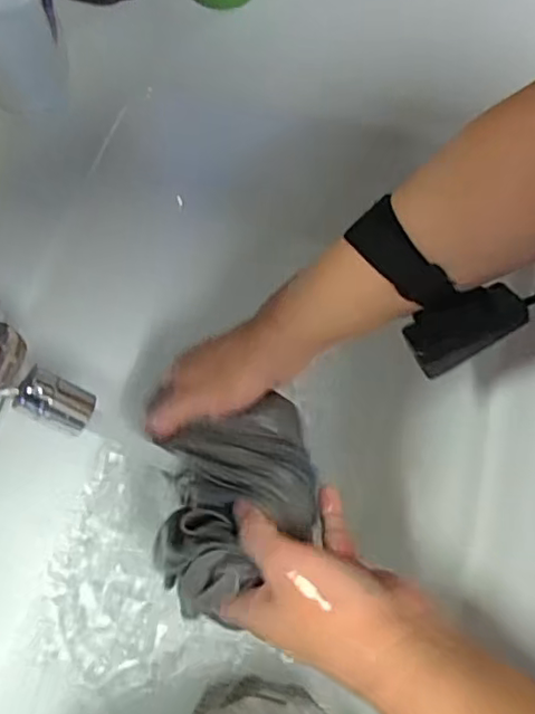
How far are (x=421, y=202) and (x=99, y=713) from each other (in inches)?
16.37

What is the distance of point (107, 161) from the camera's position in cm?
54.7

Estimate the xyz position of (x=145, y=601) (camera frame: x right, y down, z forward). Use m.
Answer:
(-0.094, 0.184, 0.530)

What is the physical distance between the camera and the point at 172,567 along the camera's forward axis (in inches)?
16.21

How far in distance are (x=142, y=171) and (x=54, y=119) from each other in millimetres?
86

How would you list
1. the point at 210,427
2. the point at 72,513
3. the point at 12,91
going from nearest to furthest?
1. the point at 210,427
2. the point at 12,91
3. the point at 72,513

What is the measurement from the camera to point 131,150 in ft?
1.78

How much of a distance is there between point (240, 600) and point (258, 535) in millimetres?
42

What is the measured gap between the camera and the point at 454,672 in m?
0.32

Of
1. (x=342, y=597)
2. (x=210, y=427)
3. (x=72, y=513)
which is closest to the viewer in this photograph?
(x=342, y=597)

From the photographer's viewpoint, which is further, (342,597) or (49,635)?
(49,635)

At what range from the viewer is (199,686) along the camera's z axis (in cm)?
50.7

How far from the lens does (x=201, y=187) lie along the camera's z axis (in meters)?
0.57

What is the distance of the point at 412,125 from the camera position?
1.776 feet

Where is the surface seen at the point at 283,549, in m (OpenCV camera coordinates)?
(0.007, 0.096, 0.357)

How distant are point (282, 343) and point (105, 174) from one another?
0.26 metres

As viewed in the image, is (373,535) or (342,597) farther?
(373,535)

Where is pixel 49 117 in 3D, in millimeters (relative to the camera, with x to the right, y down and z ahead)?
(-178, -195, 512)

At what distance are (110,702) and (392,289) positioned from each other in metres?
0.36

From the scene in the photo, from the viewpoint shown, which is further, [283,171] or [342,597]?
[283,171]

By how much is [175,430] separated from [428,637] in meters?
0.20

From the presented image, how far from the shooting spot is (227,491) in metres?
0.41

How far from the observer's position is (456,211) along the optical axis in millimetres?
348
